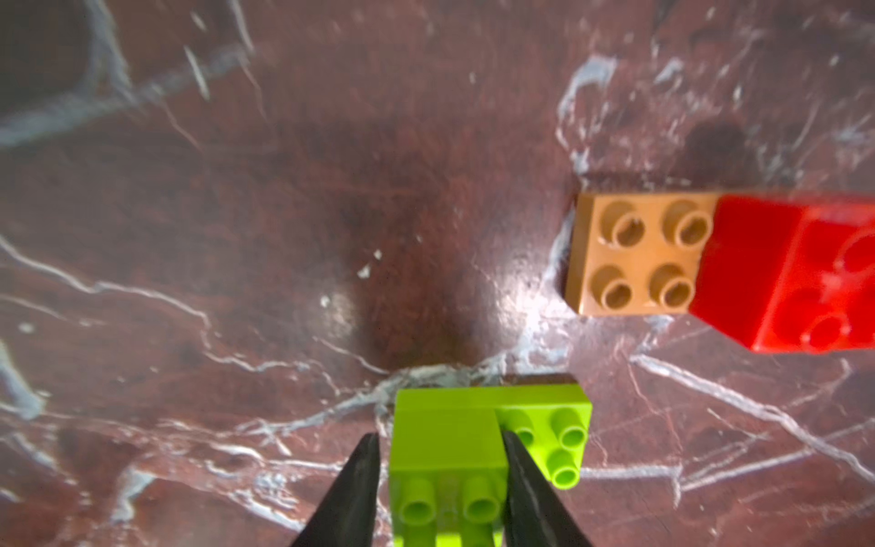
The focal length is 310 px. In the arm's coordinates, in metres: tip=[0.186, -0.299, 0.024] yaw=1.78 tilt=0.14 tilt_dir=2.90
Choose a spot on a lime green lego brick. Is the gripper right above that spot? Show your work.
Lime green lego brick: at (445, 450)
Where the gripper would land: (436, 446)
Gap right in the picture ≈ 0.002 m
Gap up in the picture ≈ 0.009 m
Picture right, in the arm's axes = (cos(yaw), sin(yaw)) = (cos(1.78), sin(1.78)) = (-0.208, 0.978)
Picture up, in the arm's axes = (-sin(yaw), cos(yaw)) = (-0.978, -0.208)
Move = gap right × picture right + gap up × picture up = 0.002 × (-0.208, 0.978) + 0.009 × (-0.978, -0.208) = (-0.009, 0.000) m
Goal = tip + move = (0.186, -0.299) + (-0.009, 0.000) = (0.177, -0.299) m
Distance to move = √((-0.009)² + 0.000²) = 0.009 m
Lined up (within 0.02 m)? 0.009 < 0.02, so yes
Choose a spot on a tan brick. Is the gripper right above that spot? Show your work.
Tan brick: at (635, 255)
Where the gripper would land: (436, 446)
Gap right in the picture ≈ 0.053 m
Gap up in the picture ≈ 0.056 m
Picture right, in the arm's axes = (cos(yaw), sin(yaw)) = (cos(1.78), sin(1.78)) = (-0.208, 0.978)
Picture up, in the arm's axes = (-sin(yaw), cos(yaw)) = (-0.978, -0.208)
Move = gap right × picture right + gap up × picture up = 0.053 × (-0.208, 0.978) + 0.056 × (-0.978, -0.208) = (-0.066, 0.040) m
Goal = tip + move = (0.186, -0.299) + (-0.066, 0.040) = (0.120, -0.259) m
Distance to move = √((-0.066)² + 0.040²) = 0.077 m
Lined up (within 0.02 m)? 0.077 ≥ 0.02, so no
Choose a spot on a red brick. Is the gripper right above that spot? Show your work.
Red brick: at (795, 275)
Where the gripper would land: (436, 446)
Gap right in the picture ≈ 0.075 m
Gap up in the picture ≈ 0.058 m
Picture right, in the arm's axes = (cos(yaw), sin(yaw)) = (cos(1.78), sin(1.78)) = (-0.208, 0.978)
Picture up, in the arm's axes = (-sin(yaw), cos(yaw)) = (-0.978, -0.208)
Move = gap right × picture right + gap up × picture up = 0.075 × (-0.208, 0.978) + 0.058 × (-0.978, -0.208) = (-0.072, 0.061) m
Goal = tip + move = (0.186, -0.299) + (-0.072, 0.061) = (0.114, -0.238) m
Distance to move = √((-0.072)² + 0.061²) = 0.094 m
Lined up (within 0.02 m)? 0.094 ≥ 0.02, so no
